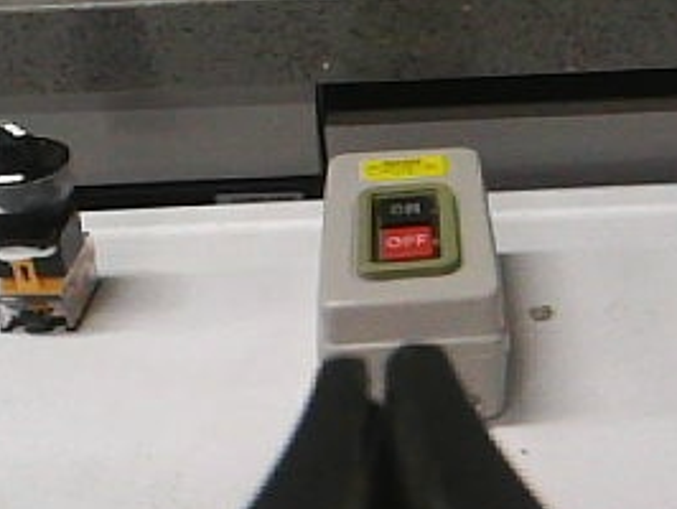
estimated depth of the surface at 477,431 (centimeters) = 10
more remote of the surface at 115,349 and the surface at 118,502 = surface at 115,349
range to the surface at 276,393 (centimeters) = 43
camera proximity the surface at 673,8 vs the surface at 489,311 = surface at 489,311
